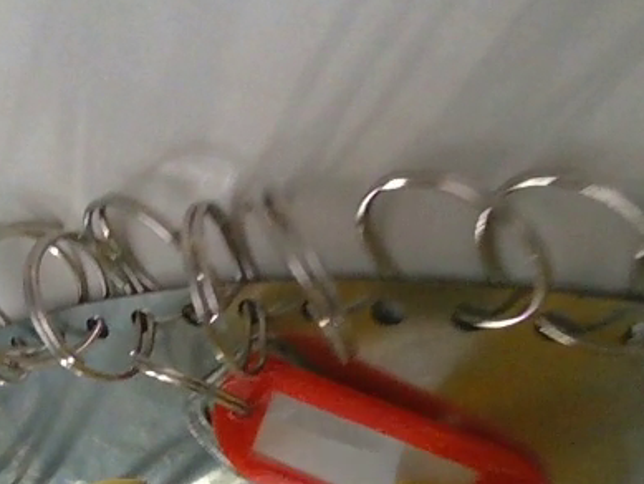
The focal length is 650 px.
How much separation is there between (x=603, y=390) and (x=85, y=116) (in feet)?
0.249

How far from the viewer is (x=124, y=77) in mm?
83

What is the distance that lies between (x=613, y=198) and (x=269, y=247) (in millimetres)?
42

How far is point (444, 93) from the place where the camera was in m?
0.073

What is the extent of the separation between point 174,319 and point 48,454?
0.053 metres

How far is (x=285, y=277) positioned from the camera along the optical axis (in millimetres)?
89

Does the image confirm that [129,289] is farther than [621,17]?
Yes

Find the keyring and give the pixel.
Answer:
(497,322)

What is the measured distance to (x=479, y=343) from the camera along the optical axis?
84mm

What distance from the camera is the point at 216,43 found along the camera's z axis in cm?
7.8

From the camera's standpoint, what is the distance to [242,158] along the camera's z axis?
0.274ft

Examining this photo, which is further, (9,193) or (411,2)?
(9,193)

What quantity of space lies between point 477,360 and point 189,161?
4.6 cm

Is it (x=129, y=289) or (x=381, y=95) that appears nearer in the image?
(x=381, y=95)

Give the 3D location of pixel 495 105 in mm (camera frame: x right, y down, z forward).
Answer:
(18, -14, 72)

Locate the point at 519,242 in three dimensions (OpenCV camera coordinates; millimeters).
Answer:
(23, 0, 77)

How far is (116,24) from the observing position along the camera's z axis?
8.1 cm

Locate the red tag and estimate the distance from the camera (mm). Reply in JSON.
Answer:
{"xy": [371, 450], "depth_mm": 90}

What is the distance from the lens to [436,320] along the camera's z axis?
8.5cm
